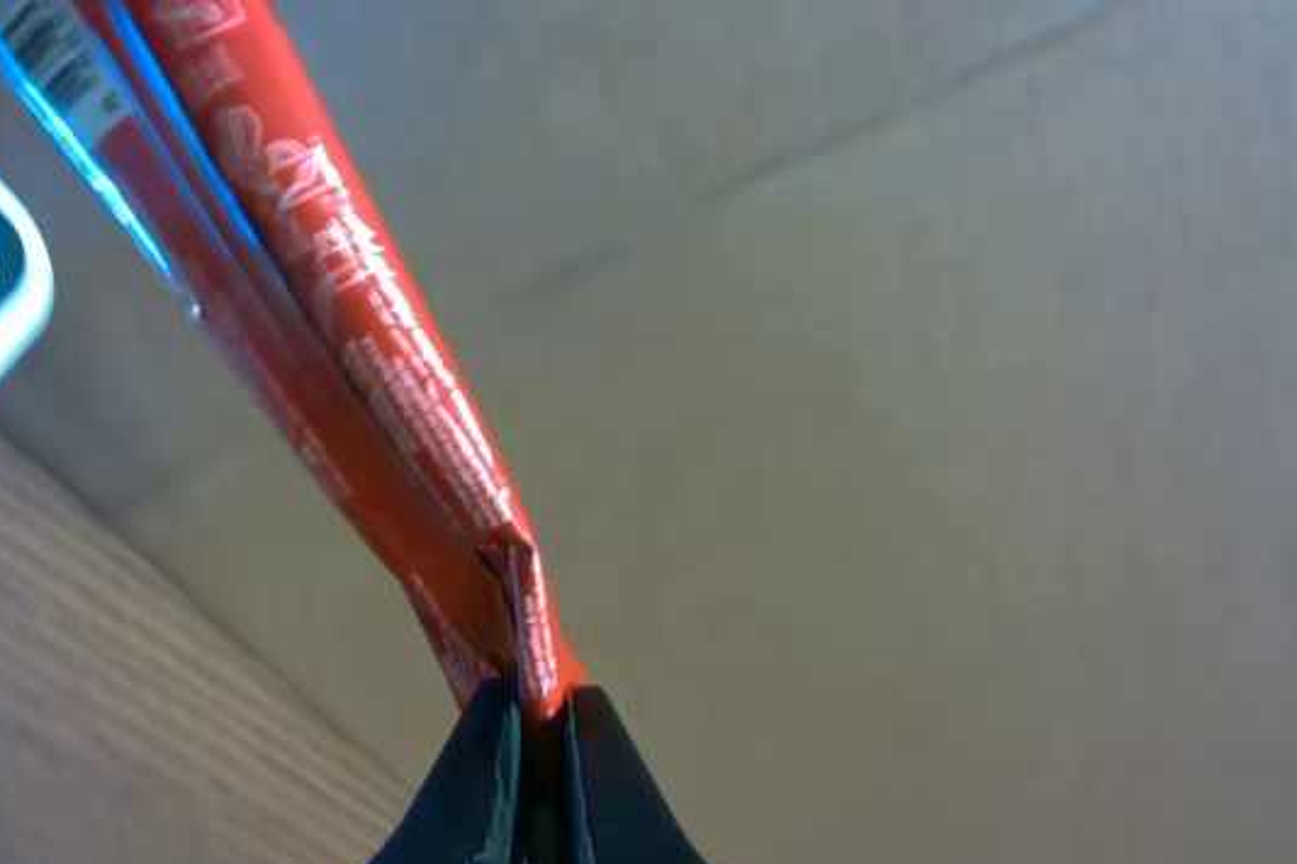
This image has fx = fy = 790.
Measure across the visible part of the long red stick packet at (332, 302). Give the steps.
Physical span ≈ 2.3 cm
Edge pixels: (236, 372), (398, 255)
Span in the image = √((398 − 236)² + (372 − 255)²) = 200 px
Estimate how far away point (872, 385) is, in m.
0.282
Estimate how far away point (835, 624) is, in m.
0.349
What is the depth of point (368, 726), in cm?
36.3
